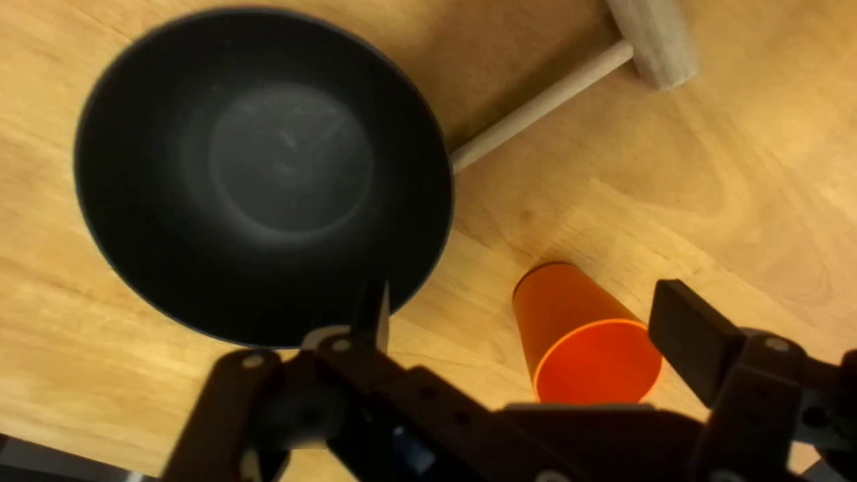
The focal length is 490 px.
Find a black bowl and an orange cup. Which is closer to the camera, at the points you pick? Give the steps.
Black bowl: pixel (134, 175), depth ~ 24.3 cm
Orange cup: pixel (562, 308), depth ~ 28.6 cm
Comparison: 24.3 < 28.6
Closer to the camera: black bowl
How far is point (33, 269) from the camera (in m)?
0.303
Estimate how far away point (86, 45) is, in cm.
25.2
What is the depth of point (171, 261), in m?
0.262
